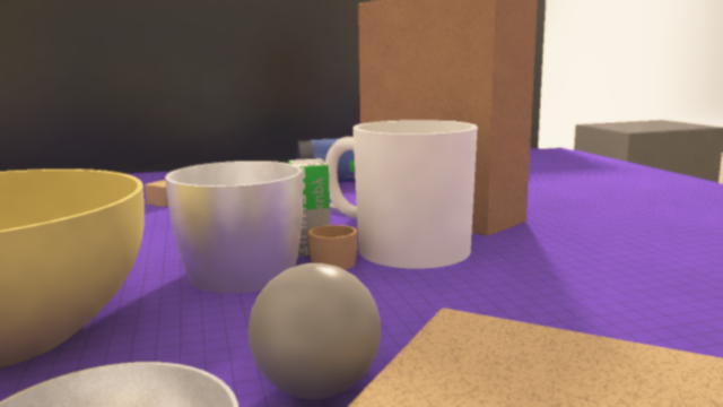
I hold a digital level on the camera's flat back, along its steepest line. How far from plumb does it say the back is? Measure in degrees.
14
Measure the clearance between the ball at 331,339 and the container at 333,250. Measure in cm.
12
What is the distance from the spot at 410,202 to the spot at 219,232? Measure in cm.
13
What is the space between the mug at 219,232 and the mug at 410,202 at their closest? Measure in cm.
4
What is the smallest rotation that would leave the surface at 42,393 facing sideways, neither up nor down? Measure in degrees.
4
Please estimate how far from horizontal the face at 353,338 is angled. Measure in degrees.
77
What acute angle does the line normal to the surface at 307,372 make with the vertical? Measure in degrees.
79
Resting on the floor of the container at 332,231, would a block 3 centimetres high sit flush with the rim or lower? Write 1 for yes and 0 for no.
0
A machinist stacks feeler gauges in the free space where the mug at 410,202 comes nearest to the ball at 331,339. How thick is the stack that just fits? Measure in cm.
13
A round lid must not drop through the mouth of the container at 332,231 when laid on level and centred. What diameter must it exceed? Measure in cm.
3
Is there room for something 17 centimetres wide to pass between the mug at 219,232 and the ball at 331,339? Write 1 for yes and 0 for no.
0
